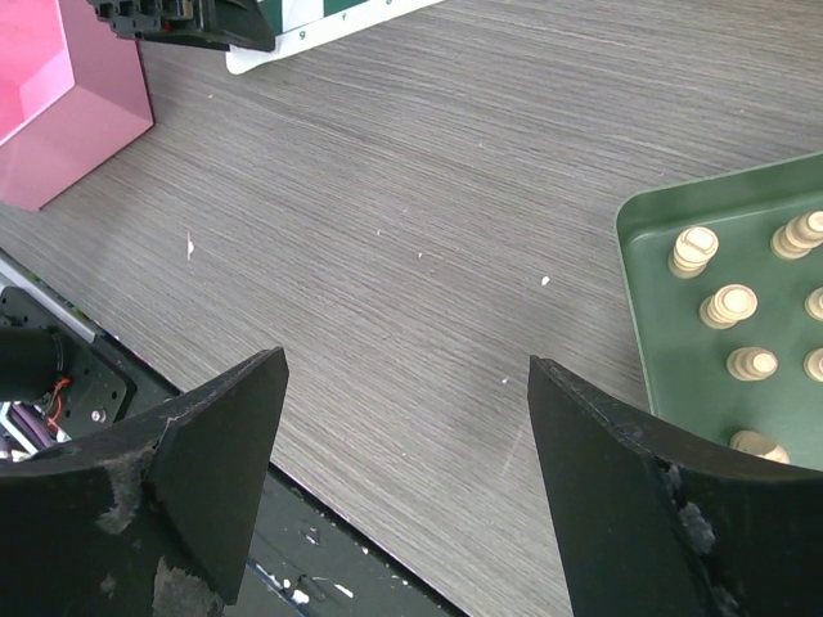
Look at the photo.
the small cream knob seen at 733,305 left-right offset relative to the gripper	0.136 metres to the right.
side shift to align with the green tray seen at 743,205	0.167 metres to the right.
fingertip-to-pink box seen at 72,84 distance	0.373 metres.
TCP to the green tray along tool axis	0.117 metres.
